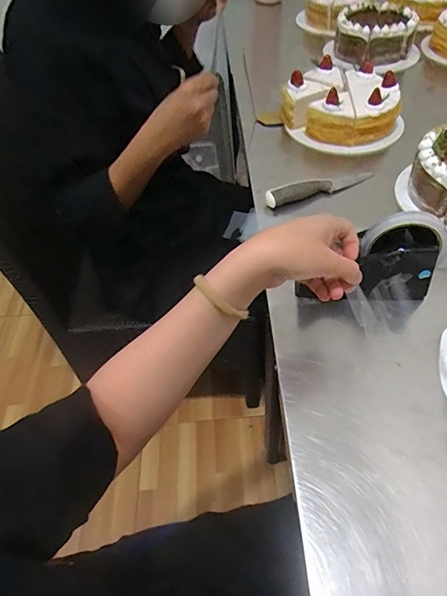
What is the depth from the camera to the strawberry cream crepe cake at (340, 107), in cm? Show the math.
Opposite edges: (281, 102), (401, 102)
Actual size across the view ≈ 21.1 cm
Size in the image = 401 - 281 = 120 px
Focal length ≈ 390 px
Depth = focal length · actual size / size in the image = 390 · 21.1 / 120 = 68.6 cm
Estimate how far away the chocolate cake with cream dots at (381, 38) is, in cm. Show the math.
Opposite edges: (334, 35), (415, 35)
Actual size across the view ≈ 17.6 cm
Size in the image = 415 - 334 = 81 px
Depth = focal length · actual size / size in the image = 390 · 17.6 / 81 = 84.7 cm
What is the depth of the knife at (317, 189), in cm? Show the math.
Opposite edges: (265, 202), (372, 173)
Actual size across the view ≈ 16.9 cm
Size in the image = √((372 - 265)² + (202 - 173)²) = 111 px
Depth = focal length · actual size / size in the image = 390 · 16.9 / 111 = 59.4 cm
